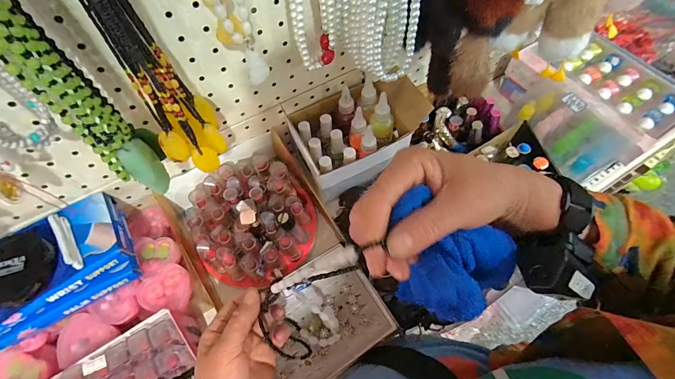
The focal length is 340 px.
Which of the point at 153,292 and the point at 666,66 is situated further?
the point at 666,66

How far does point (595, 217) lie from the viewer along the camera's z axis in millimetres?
261

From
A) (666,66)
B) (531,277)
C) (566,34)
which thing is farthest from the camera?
(666,66)

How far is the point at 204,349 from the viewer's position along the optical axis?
30.9cm

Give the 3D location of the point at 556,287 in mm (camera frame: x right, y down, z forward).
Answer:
(149, 66, 233)

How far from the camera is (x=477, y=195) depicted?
20.9 centimetres

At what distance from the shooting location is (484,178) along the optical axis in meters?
0.218

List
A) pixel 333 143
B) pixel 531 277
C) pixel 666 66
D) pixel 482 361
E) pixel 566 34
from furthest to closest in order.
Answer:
pixel 666 66 → pixel 333 143 → pixel 566 34 → pixel 482 361 → pixel 531 277

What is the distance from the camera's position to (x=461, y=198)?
0.208m

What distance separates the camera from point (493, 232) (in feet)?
0.838

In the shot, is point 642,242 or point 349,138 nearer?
point 642,242

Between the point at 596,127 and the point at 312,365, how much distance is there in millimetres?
558

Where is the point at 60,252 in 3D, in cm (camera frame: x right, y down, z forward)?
(-28.6, 6.6, 35.5)

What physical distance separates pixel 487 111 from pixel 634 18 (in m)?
0.387

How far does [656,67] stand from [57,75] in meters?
0.888

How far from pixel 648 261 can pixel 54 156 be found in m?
0.534

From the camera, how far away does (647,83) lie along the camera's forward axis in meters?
0.594

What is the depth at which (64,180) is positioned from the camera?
372 mm

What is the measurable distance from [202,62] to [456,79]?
267mm

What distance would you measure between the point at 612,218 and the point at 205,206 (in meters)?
0.426

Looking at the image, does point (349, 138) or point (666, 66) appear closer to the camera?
point (349, 138)

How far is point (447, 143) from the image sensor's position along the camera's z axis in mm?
600

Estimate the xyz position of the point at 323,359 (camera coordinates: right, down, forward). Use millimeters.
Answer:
(-16, 195, 394)
